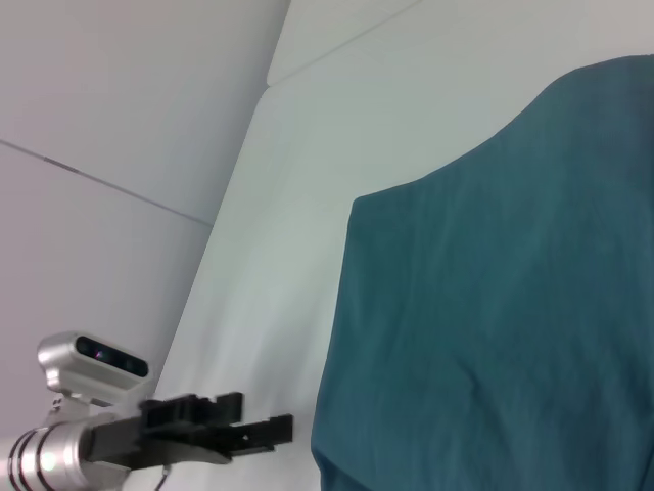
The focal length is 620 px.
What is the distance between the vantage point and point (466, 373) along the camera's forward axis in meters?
0.353

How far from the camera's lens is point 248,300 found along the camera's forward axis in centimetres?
67.6

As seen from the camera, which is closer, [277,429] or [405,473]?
[405,473]

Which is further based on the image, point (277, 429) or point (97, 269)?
point (97, 269)

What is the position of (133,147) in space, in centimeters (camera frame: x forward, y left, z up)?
(88.3, 28.3, 14.2)

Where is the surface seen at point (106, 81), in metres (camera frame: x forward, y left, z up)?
(0.861, 0.312, 0.230)

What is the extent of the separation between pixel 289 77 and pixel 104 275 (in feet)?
1.242

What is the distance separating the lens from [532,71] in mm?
404

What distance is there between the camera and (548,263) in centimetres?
33.6

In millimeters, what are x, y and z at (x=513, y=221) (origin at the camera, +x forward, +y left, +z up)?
(370, -107, 16)

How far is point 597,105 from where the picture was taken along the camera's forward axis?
13.60 inches

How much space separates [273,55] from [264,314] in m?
0.485

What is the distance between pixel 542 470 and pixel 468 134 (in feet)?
0.778

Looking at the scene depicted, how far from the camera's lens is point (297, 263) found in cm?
60.2

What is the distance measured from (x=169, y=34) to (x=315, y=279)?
20.36 inches

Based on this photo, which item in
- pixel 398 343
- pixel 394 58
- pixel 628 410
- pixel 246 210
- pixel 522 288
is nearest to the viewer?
pixel 628 410

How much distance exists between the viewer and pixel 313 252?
0.583 meters

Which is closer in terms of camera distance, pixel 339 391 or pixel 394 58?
pixel 339 391

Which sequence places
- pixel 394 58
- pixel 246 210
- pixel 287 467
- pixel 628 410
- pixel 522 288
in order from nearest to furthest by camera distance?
1. pixel 628 410
2. pixel 522 288
3. pixel 287 467
4. pixel 394 58
5. pixel 246 210

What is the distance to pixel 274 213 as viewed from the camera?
2.291 feet

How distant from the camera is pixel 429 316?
0.402 m

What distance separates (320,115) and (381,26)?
11.4 centimetres

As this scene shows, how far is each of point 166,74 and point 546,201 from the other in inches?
27.04
